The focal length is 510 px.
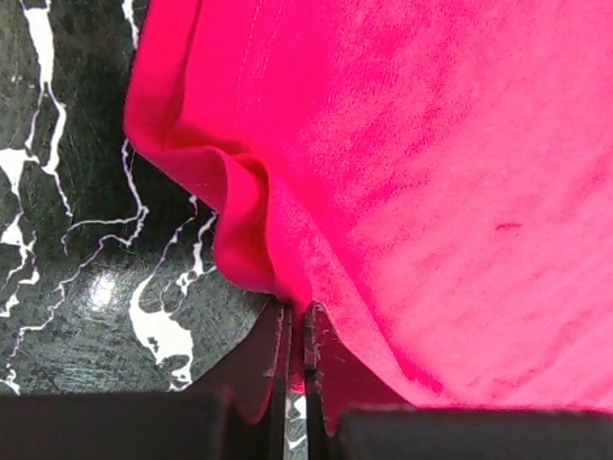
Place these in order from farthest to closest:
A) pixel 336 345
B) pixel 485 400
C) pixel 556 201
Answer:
pixel 485 400 → pixel 556 201 → pixel 336 345

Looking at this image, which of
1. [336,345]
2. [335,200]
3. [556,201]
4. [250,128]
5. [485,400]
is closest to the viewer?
[336,345]

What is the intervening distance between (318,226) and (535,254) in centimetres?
11.2

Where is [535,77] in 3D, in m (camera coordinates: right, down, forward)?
(0.086, -0.057, 0.192)

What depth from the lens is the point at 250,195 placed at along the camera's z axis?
0.138 meters

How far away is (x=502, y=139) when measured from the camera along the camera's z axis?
195 mm

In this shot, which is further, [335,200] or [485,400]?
[485,400]

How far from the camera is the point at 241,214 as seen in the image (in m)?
0.139

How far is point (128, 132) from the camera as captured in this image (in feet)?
0.440

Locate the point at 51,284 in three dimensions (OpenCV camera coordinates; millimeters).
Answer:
(-74, 16, 146)

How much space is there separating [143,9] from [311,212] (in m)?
0.078

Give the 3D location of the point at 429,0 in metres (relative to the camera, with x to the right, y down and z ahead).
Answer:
(0.039, -0.073, 0.163)

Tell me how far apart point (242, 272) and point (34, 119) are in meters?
0.066

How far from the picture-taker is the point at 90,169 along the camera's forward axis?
13.9 centimetres

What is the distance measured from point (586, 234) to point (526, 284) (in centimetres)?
3.6

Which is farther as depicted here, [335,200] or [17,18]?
[335,200]

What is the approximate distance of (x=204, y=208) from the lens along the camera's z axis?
0.157 m

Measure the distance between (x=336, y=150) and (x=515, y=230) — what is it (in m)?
0.096

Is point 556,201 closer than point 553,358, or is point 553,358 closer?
point 556,201

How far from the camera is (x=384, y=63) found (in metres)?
0.165

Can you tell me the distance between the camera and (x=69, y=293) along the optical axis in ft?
0.492

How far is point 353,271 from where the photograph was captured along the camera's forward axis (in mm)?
190
